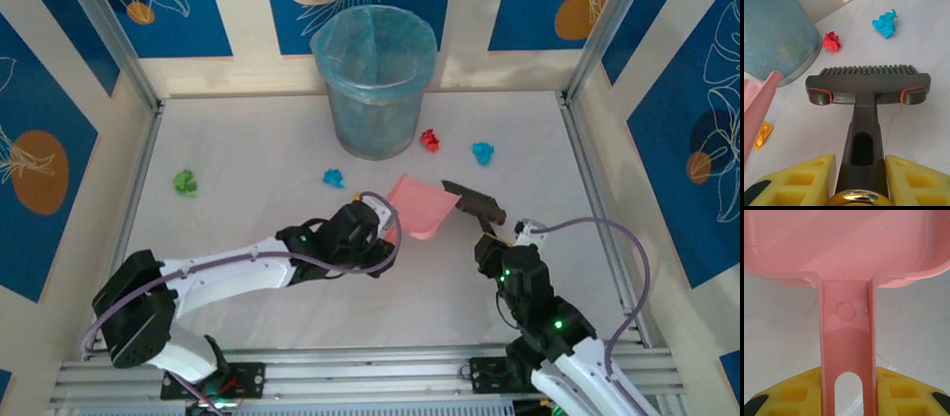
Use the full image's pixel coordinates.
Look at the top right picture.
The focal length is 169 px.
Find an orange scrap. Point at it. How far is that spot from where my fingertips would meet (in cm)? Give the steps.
Where the fingertips would meet: at (860, 163), depth ≈ 9.4 cm
Orange scrap: at (763, 134), depth ≈ 35.1 cm
Ahead = object depth - fingertip depth = 35.1 - 9.4 = 25.7 cm
Right of the fingertips ≈ -20.0 cm
Down from the fingertips ≈ 3.2 cm
Straight-line distance = √(ahead² + right² + down²) = √(25.7² + (-20.0)² + 3.2²) = 32.7 cm
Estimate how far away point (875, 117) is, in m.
0.124
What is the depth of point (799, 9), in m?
0.386
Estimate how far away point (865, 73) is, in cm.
19.2
